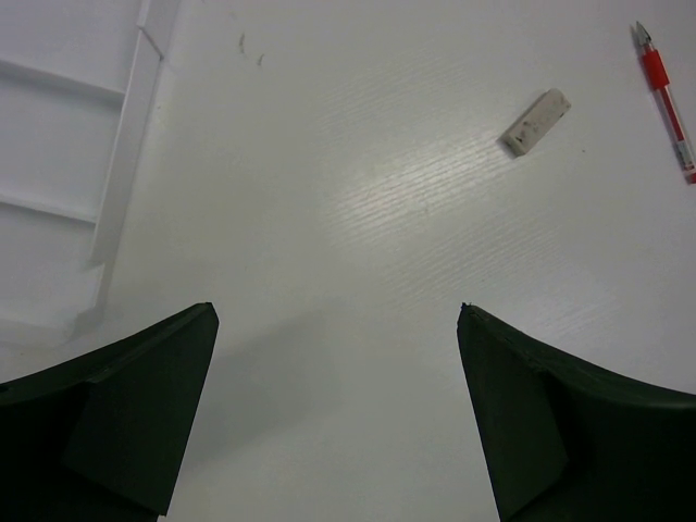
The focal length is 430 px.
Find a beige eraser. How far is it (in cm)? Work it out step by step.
Location: (536, 121)
Endpoints: (508, 149), (563, 95)
Size in the image = sqrt((563 - 508)^2 + (149 - 95)^2) = 77 px
Physical size ≈ 5.9 cm
Depth = focal length * physical size / size in the image = 430 * 5.9 / 77 = 32.9 cm
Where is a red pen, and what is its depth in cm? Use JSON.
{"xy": [668, 100], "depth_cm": 34.2}
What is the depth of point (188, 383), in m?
0.13
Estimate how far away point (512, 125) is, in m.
0.32
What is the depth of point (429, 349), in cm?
32.3
